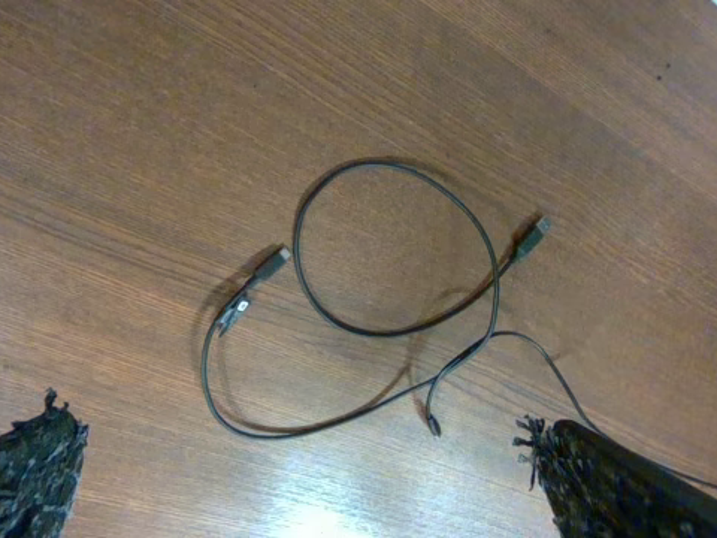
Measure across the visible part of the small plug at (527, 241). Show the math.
True span ≈ 4.5 cm
Edges: (514, 257), (547, 219)
Span in the image = √((547 − 514)² + (257 − 219)²) = 50 px
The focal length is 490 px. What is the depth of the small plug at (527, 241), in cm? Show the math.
Distance from the camera = focal length × true span / span in the image = 490 × 4.5 / 50 = 44.1 cm
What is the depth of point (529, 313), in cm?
43.9
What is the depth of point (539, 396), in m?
0.46
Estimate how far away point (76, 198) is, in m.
0.32
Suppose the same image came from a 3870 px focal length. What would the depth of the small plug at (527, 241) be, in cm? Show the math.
Distance from the camera = focal length × true span / span in the image = 3870 × 4.5 / 50 = 348.3 cm
